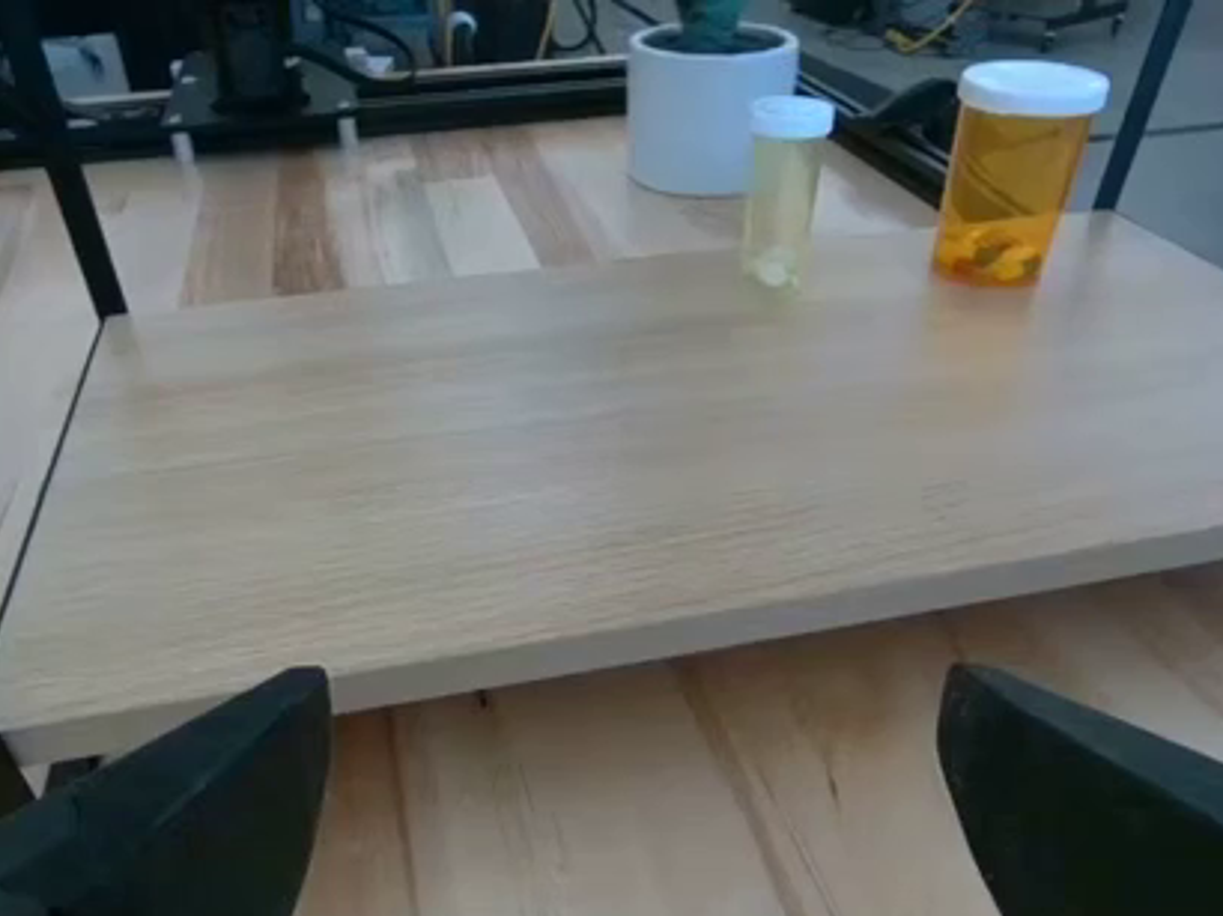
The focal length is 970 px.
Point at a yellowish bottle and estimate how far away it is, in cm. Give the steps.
Pixel: (788, 117)
Endpoints: (778, 290), (794, 97)
Size in the image = sqrt((794 - 778)**2 + (290 - 97)**2) = 194 px
Actual size ~ 7.1 cm
Depth = focal length * actual size / size in the image = 970 * 7.1 / 194 = 35.5 cm
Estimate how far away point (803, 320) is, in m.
0.357
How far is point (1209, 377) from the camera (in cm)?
32.0
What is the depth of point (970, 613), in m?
0.293
